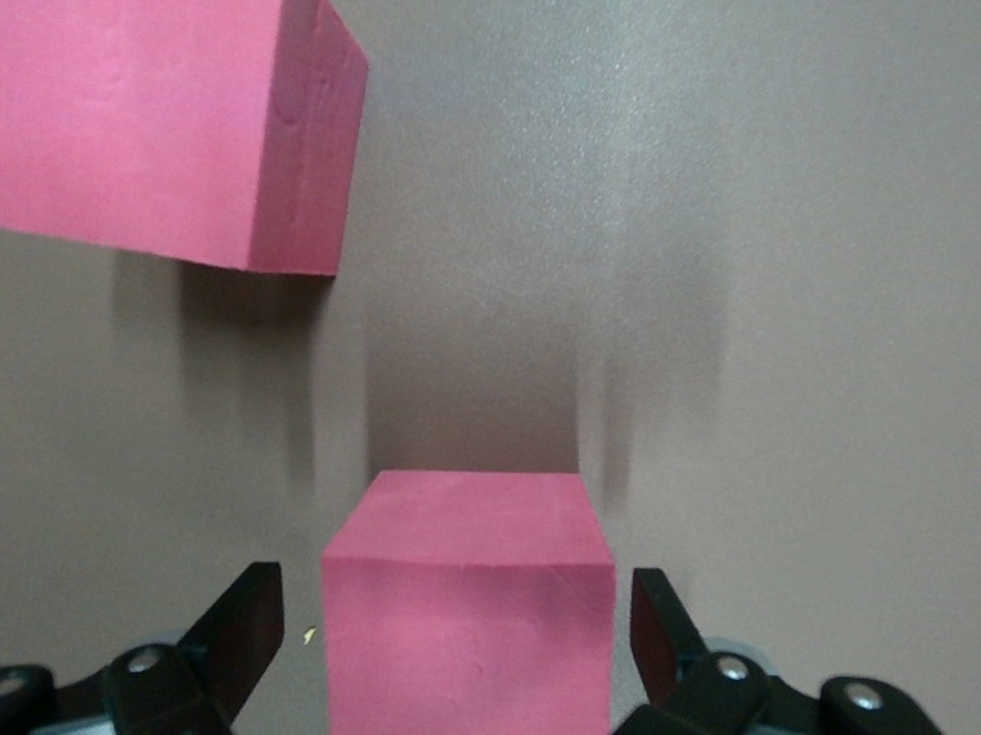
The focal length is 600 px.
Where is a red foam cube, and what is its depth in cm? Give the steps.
Pixel: (468, 605)
Endpoints: (324, 603), (613, 603)
Apparent size = 613 - 324 = 289 px
Actual size ~ 5.9 cm
Depth = focal length * actual size / apparent size = 600 * 5.9 / 289 = 12.2 cm
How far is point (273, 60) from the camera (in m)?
0.110
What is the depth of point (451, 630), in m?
0.122
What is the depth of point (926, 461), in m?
0.175
